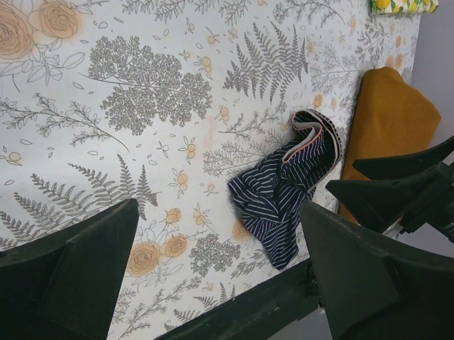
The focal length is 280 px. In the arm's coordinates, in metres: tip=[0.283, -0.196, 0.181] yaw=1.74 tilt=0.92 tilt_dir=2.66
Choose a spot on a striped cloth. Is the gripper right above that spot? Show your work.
Striped cloth: pixel (268, 193)
Going straight down, the gripper lands at: (119, 166)
Offset right in the image ≈ 0.176 m
Offset up in the image ≈ -0.048 m
Image right, in the arm's axes = (cos(yaw), sin(yaw)) = (cos(1.74), sin(1.74)) = (-0.168, 0.986)
Image up, in the arm's axes = (-sin(yaw), cos(yaw)) = (-0.986, -0.168)
Move = offset right × image right + offset up × image up = 0.176 × (-0.168, 0.986) + (-0.048) × (-0.986, -0.168) = (0.018, 0.182) m
New position = tip + move = (0.283, -0.196) + (0.018, 0.182) = (0.301, -0.014) m
Length of the move = √(0.018² + 0.182²) = 0.183 m
Lined up (within 0.02 m)? 0.183 ≥ 0.02, so no
